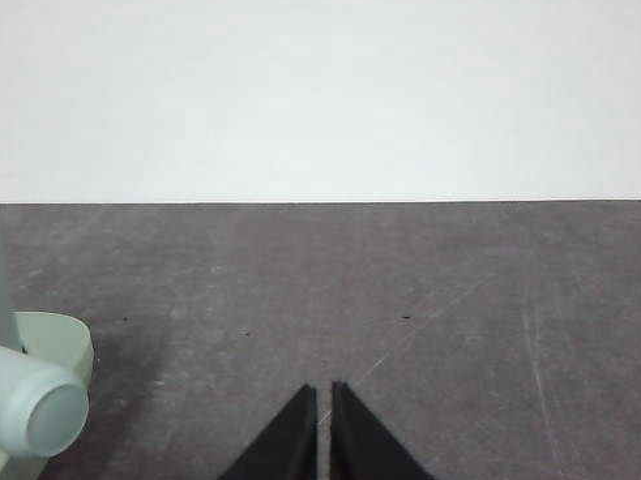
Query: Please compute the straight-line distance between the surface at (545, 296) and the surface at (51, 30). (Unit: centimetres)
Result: 59.1 cm
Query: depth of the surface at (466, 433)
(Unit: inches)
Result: 13.4 in
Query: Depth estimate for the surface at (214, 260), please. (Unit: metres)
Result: 0.574 m
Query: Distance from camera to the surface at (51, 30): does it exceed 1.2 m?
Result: no
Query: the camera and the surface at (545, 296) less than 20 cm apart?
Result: no
